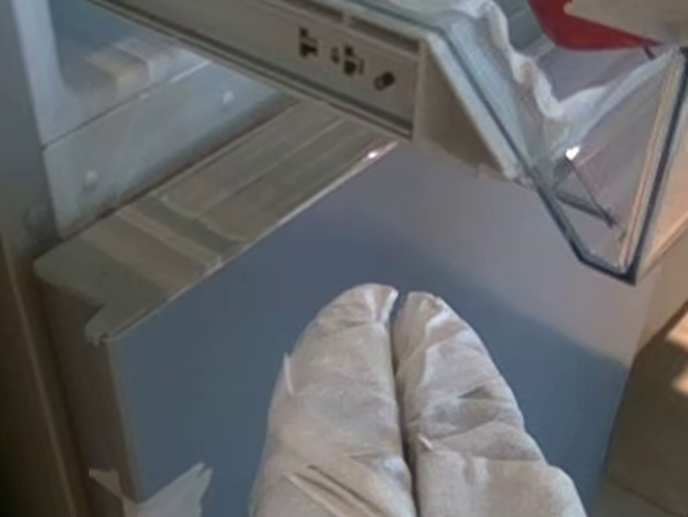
[INFO] nearer of the point at x=468, y=99 and the point at x=136, y=371: The point at x=468, y=99.
[INFO] d_depth(the point at x=507, y=264, the drawer at x=586, y=156): 31 centimeters.
[INFO] distance camera to the point at x=408, y=242: 54 centimeters.
[INFO] closer to camera (the point at x=405, y=26 vs the point at x=110, y=98): The point at x=405, y=26.
[INFO] depth of the point at x=342, y=172: 48 centimeters.
[INFO] the drawer at x=586, y=156 to the point at x=342, y=172 straight line: 15 centimeters.
